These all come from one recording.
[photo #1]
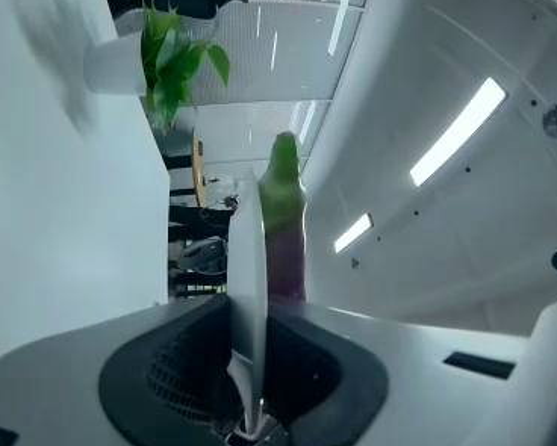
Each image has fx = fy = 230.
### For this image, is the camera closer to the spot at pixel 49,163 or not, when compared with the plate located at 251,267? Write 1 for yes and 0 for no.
0

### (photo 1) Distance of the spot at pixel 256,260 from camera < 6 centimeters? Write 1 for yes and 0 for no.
0

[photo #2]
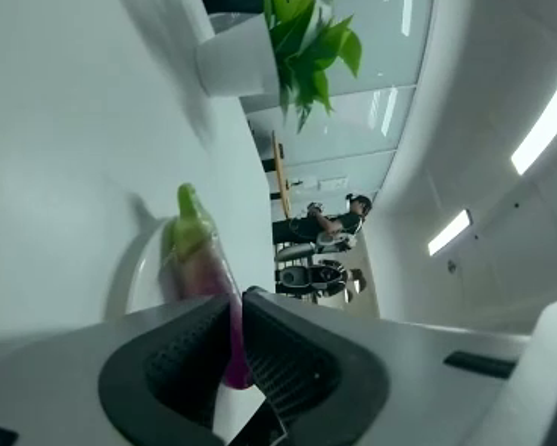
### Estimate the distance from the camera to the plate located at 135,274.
About 12.2 centimeters.

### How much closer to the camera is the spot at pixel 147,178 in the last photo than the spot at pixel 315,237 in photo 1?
464.7 centimeters.

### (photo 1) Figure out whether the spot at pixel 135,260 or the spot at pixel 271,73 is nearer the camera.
The spot at pixel 135,260.

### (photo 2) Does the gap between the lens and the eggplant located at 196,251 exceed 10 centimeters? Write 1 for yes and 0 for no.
1

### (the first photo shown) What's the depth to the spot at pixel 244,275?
About 10.2 centimeters.

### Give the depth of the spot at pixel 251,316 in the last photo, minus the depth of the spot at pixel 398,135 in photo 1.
-268.1 centimeters.

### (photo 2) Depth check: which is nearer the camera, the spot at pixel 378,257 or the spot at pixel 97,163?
The spot at pixel 97,163.

